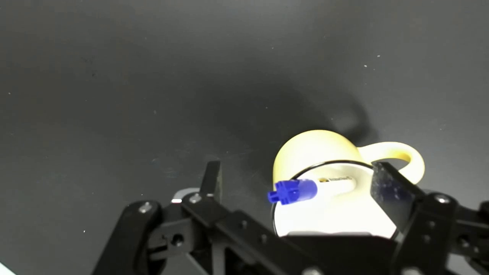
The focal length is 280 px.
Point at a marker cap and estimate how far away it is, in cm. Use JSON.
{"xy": [300, 190], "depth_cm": 18.1}
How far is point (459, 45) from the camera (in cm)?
23.9
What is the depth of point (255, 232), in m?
0.088
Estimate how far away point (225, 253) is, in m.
0.095
